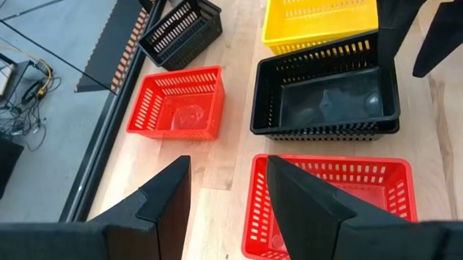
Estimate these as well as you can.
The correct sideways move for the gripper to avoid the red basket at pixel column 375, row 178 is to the left.
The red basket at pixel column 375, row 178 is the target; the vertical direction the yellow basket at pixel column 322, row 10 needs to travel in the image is down.
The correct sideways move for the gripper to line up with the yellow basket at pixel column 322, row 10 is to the right.
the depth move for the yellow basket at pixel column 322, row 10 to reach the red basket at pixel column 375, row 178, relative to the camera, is closer
